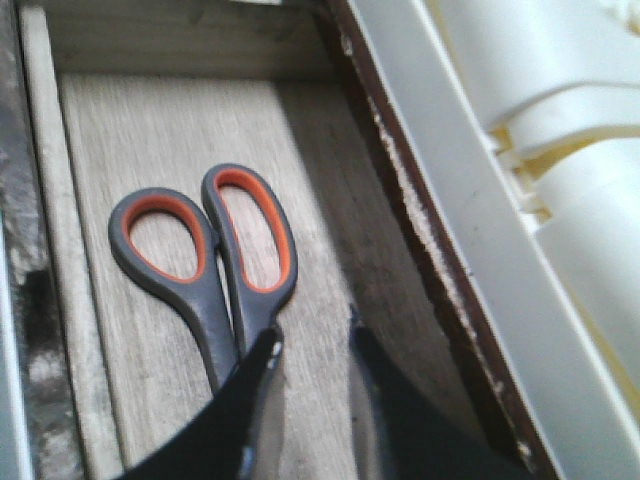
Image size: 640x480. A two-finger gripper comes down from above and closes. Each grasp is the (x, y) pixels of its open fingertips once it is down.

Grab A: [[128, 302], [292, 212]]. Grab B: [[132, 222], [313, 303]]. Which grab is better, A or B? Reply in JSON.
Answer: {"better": "A", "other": "finger_hits_object"}

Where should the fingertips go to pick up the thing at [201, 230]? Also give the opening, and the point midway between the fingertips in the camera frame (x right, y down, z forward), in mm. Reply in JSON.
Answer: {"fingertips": [[118, 293], [290, 212]], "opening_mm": 89, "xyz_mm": [-48, 8, 219]}

